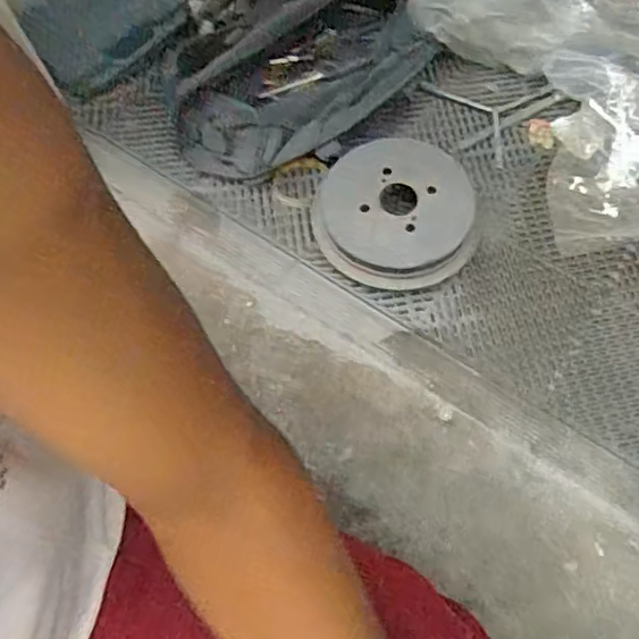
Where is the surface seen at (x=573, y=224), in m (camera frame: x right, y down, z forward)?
(0.383, -0.143, 0.945)

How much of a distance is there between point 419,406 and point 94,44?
742mm

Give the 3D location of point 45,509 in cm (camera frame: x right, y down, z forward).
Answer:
(-13.1, 9.2, 34.6)

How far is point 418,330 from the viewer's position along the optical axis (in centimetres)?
90.5

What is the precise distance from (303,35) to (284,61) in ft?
0.17

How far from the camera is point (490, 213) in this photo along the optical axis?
3.177 ft

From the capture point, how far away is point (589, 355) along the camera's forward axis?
87.4cm

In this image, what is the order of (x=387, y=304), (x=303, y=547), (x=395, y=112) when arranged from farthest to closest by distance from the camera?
1. (x=395, y=112)
2. (x=387, y=304)
3. (x=303, y=547)

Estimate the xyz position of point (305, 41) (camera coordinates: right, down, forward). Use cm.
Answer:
(-2.0, -45.9, 107.4)

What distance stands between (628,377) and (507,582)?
31.2 centimetres

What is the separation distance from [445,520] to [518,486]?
0.10 meters

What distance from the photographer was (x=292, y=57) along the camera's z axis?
1.07 meters

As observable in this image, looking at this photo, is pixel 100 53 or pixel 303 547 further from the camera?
pixel 100 53

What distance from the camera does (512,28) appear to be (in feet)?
3.24

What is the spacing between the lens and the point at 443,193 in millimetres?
925

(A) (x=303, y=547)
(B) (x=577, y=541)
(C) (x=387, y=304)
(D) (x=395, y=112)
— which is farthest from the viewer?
(D) (x=395, y=112)

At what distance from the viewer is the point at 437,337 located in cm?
89.7

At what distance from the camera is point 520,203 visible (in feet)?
3.19

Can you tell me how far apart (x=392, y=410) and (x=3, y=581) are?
59.8 centimetres

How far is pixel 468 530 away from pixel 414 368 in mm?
216

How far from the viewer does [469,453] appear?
845 mm

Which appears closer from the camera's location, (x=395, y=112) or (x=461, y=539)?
(x=461, y=539)

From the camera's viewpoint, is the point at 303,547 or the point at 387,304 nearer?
the point at 303,547
